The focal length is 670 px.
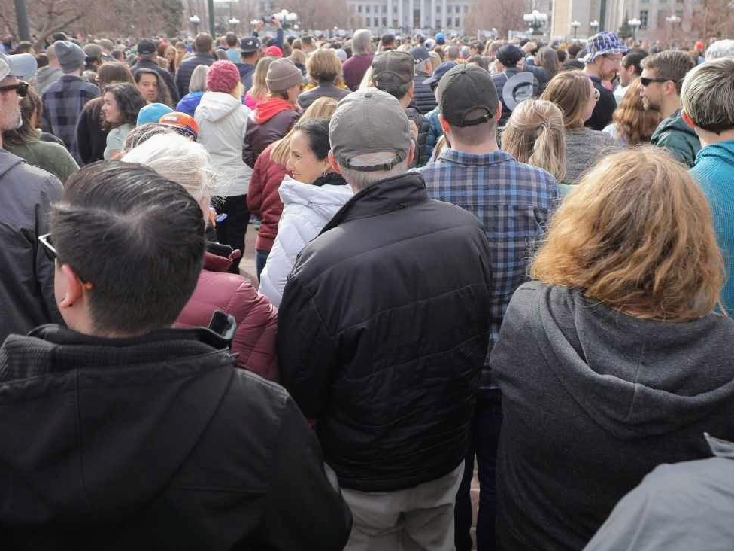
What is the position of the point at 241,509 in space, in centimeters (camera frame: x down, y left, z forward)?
(53, 29, 162)

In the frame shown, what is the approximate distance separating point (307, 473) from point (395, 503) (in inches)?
40.4

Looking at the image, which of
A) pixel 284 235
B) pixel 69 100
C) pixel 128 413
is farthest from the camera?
pixel 69 100

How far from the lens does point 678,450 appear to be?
1783 mm

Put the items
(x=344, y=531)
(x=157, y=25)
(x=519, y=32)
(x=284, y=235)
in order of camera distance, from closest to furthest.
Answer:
(x=344, y=531) → (x=284, y=235) → (x=157, y=25) → (x=519, y=32)

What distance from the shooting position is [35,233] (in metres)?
2.80

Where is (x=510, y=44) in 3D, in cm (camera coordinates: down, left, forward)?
(-309, -193, 854)

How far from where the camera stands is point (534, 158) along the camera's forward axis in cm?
386

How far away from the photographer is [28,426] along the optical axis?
1.47 meters

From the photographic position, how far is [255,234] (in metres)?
8.40

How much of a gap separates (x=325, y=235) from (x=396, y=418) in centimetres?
71

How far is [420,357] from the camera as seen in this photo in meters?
2.41

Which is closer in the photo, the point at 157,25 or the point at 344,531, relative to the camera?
the point at 344,531

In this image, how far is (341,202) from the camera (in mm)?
3047

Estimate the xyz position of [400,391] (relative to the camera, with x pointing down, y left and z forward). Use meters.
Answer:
(0.40, -0.12, 2.43)

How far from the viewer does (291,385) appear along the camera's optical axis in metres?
2.42

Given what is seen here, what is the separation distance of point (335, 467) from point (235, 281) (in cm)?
80

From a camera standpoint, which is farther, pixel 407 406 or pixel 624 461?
pixel 407 406

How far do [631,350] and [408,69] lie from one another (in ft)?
13.3

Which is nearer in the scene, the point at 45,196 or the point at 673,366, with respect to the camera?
the point at 673,366

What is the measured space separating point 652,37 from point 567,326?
3648 cm

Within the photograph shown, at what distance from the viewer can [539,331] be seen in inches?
74.6

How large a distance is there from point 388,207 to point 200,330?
0.96 metres
